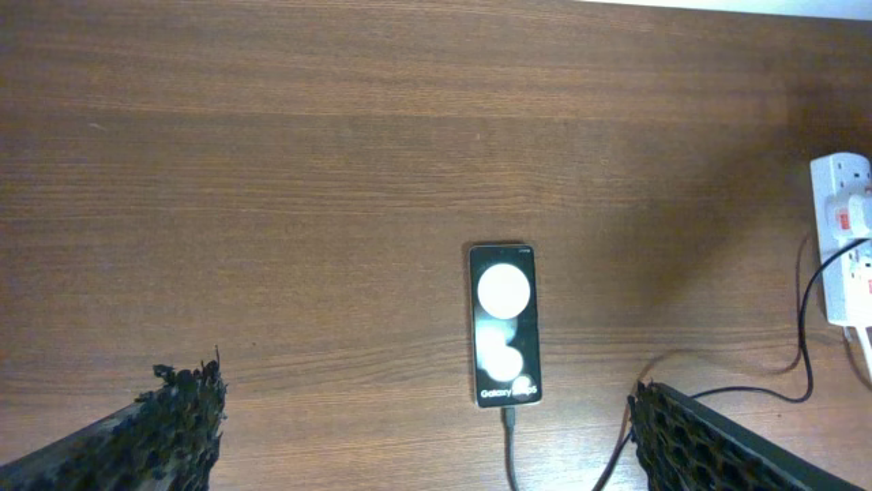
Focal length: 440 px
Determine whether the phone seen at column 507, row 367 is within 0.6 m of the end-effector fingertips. Yes.
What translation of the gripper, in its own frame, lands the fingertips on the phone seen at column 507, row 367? 0.073 m to the right, then 0.240 m down, then 0.284 m forward.
